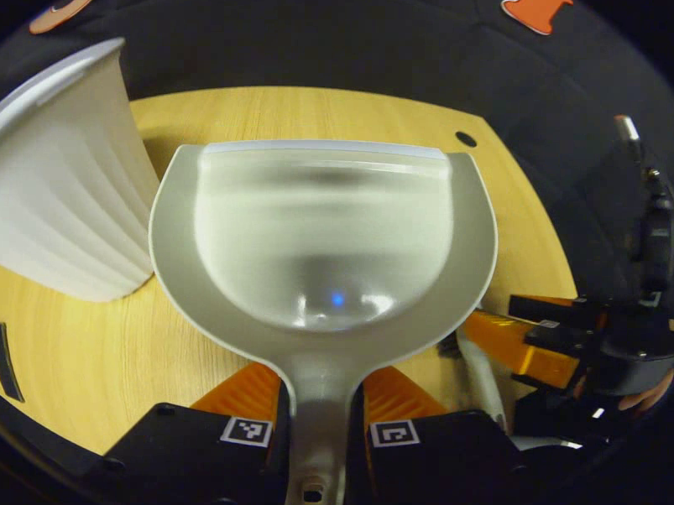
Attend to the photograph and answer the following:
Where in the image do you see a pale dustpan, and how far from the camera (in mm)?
(322, 224), 163 mm

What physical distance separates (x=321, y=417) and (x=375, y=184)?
0.148 m

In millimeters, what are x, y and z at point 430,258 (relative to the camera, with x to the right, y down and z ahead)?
(58, 5, 161)

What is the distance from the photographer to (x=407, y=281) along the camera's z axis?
0.518 ft

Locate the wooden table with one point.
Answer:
[100,350]

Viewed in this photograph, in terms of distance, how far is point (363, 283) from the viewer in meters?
0.158

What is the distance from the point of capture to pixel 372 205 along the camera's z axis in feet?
0.543

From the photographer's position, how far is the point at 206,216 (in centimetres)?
15.5

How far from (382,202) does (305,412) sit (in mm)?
139

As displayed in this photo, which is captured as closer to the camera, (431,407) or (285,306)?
(431,407)

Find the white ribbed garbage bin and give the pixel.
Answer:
(49,199)

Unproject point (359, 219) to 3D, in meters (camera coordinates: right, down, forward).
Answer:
(0.014, -0.023, 0.165)

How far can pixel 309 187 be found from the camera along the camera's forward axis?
0.531 ft

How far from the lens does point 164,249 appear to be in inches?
4.85

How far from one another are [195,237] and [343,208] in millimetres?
96

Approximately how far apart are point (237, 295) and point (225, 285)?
10mm

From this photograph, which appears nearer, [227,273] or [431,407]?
[431,407]

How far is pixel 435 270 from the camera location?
0.520ft

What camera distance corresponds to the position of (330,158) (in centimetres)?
15.6
